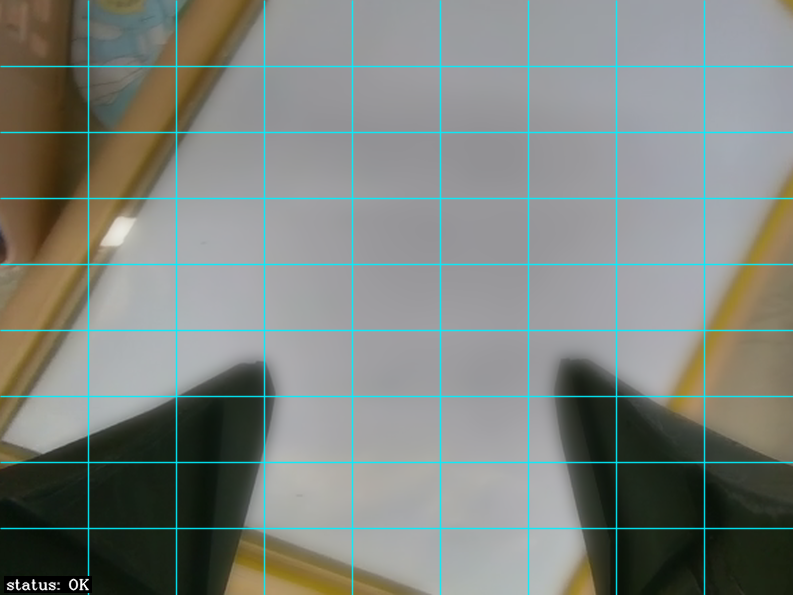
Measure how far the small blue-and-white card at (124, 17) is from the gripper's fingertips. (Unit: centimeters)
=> 20.8 cm.
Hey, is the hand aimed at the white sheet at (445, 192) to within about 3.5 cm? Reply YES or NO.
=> NO.
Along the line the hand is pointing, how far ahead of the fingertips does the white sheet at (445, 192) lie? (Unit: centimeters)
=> 15.0 cm.
